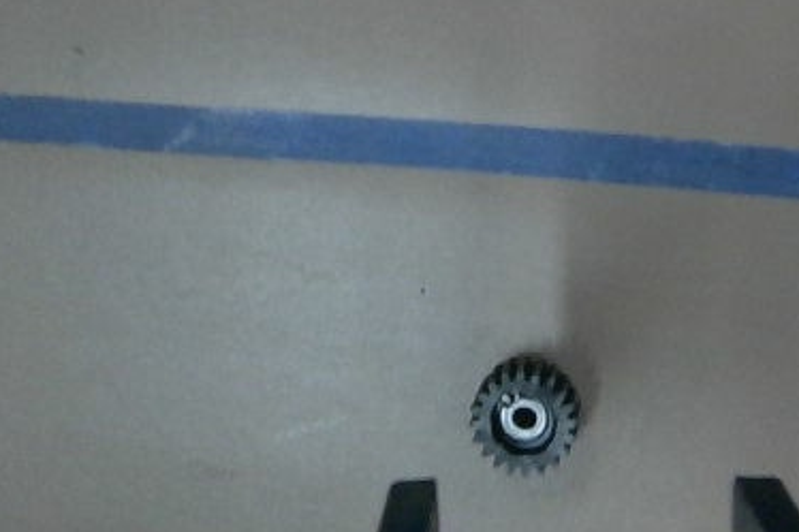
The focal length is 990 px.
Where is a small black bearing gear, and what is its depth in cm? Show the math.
Pixel: (528, 411)
Opposite edges: (525, 357), (525, 471)
Apparent size = 471 − 357 = 114 px
True size ≈ 2.5 cm
Distance = focal length × true size ÷ apparent size = 990 × 2.5 ÷ 114 = 21.7 cm
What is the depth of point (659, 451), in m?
0.211
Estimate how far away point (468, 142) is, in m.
0.208
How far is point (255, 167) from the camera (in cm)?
21.4
